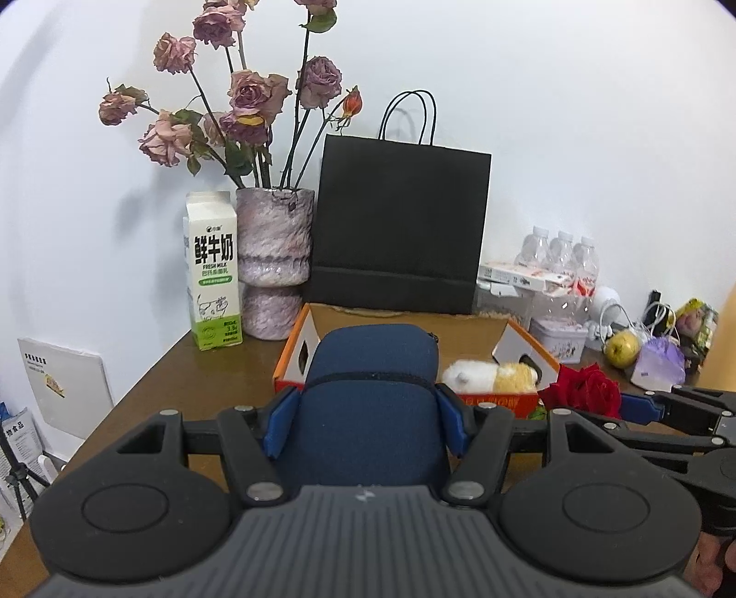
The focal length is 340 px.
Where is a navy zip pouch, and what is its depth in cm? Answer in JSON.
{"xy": [373, 396], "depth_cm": 12.9}
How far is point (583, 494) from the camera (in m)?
0.05
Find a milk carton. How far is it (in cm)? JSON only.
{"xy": [213, 272], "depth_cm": 45.7}
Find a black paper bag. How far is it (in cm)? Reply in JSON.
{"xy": [398, 226], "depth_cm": 49.3}
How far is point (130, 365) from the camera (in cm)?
68.1
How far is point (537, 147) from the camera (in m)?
0.55
